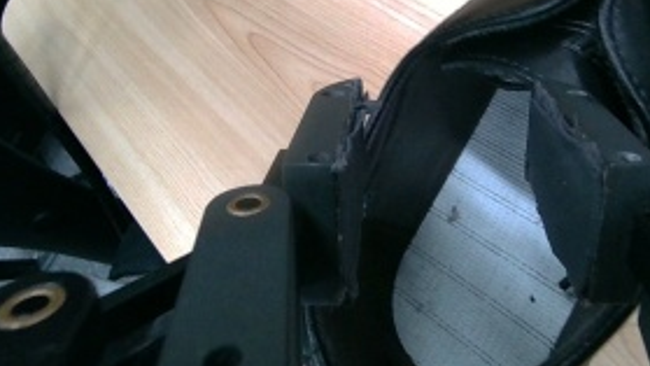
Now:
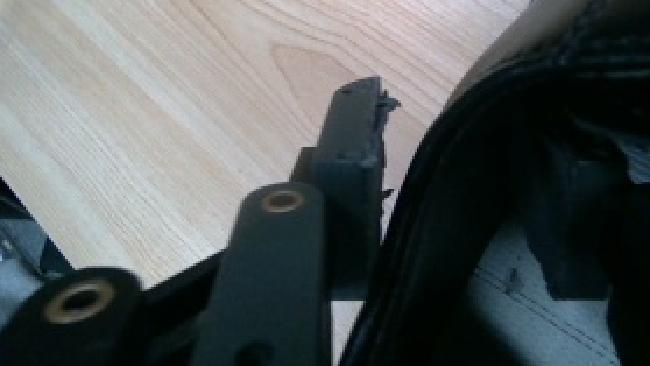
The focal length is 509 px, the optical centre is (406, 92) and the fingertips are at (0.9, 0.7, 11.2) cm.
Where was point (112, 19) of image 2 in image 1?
[202, 67]
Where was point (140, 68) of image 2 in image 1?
[220, 101]
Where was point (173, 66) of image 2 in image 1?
[243, 98]
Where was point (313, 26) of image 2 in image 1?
[340, 69]
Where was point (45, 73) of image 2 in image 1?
[149, 105]
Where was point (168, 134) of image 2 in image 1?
[236, 147]
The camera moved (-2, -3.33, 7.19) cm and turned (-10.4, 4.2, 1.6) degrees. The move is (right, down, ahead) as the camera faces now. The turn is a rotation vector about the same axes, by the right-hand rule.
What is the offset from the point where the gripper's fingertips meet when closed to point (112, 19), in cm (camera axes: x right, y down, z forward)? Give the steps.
Match in image 1: (202, 67)
Lens distortion: small
With the camera's turn undone = (202, 67) rotated by (10.4, -4.2, -1.6) degrees = (149, -23)
Parallax in y = -23 − 19 = -42 px
Pixels from centre = -23 − 92 = -115 px
Depth = (focal length × move down − pixels from centre × move ahead) ÷ parallax = (509 × (-3.33) − (-115) × 7.19) ÷ (-42) = (-1694.97 − (-826.85)) ÷ (-42) = -868.12 ÷ (-42) = 20.7 cm
Right of the camera = (x − centre x) × depth ÷ focal length = (112 − 406) × 20.7 ÷ 509 = -12.0 cm
Down from the camera = (y − centre y) × depth ÷ focal length = (19 − 92) × 20.7 ÷ 509 = -3.0 cm
From the fingertips = (right, down, depth) − fingertips = (-12.0, -3.0, 20.7) − (0.9, 0.7, 11.2) = (-12.9, -3.7, 9.5) cm
Is that point where the fingertips would close? no
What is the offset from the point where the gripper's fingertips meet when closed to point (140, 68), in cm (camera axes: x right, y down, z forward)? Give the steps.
Match in image 1: (220, 101)
Lens distortion: small
With the camera's turn undone = (220, 101) rotated by (10.4, -4.2, -1.6) degrees = (173, 13)
Parallax in y = 13 − 68 = -55 px
Pixels from centre = 13 − 92 = -79 px
Depth = (focal length × move down − pixels from centre × move ahead) ÷ parallax = (509 × (-3.33) − (-79) × 7.19) ÷ (-55) = (-1694.97 − (-568.01)) ÷ (-55) = -1126.96 ÷ (-55) = 20.5 cm
Right of the camera = (x − centre x) × depth ÷ focal length = (140 − 406) × 20.5 ÷ 509 = -10.7 cm
Down from the camera = (y − centre y) × depth ÷ focal length = (68 − 92) × 20.5 ÷ 509 = -1.0 cm
From the fingertips = (right, down, depth) − fingertips = (-10.7, -1.0, 20.5) − (0.9, 0.7, 11.2) = (-11.6, -1.7, 9.3) cm
Is that point where the fingertips would close? no
